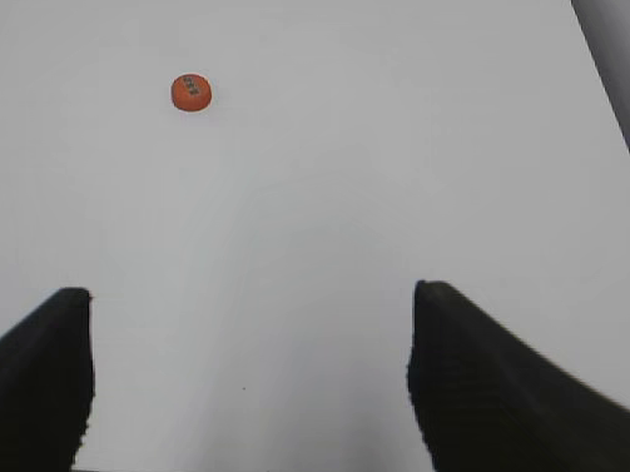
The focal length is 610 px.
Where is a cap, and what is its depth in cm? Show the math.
Position in the image: (189, 93)
Edge pixels: (170, 93), (211, 93)
Size in pixels = 211 - 170 = 41 px
Physical size: about 3.0 cm
Distance = focal length * physical size / size in pixels = 610 * 3.0 / 41 = 44.6 cm
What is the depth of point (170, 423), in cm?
32.6
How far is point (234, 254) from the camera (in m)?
0.39
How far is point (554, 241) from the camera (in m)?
0.40
